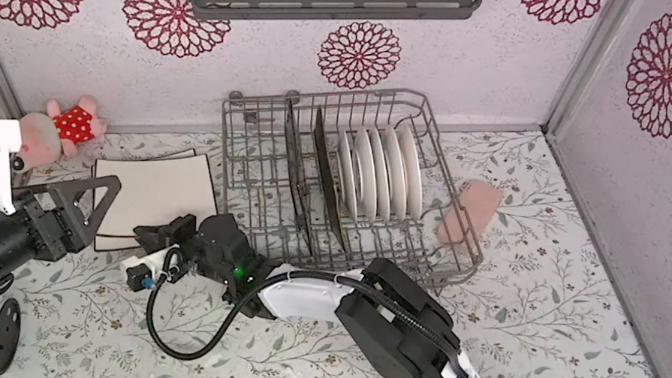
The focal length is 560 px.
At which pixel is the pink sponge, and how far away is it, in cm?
(478, 198), 109.6 cm
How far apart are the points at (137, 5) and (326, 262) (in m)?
0.60
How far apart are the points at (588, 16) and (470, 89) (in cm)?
25.3
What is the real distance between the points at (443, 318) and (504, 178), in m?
0.61
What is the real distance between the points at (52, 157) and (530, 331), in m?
0.96
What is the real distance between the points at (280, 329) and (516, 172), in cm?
61.2
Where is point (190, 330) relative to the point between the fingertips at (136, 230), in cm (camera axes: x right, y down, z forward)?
9.1, 16.8, -0.2
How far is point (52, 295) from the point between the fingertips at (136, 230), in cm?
19.9
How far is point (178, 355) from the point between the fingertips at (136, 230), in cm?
23.0
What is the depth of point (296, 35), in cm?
111.3
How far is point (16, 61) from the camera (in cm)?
113.6
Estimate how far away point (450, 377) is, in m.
0.63
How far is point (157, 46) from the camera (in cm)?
111.9
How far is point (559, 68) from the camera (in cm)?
117.1
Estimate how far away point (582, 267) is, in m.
1.01
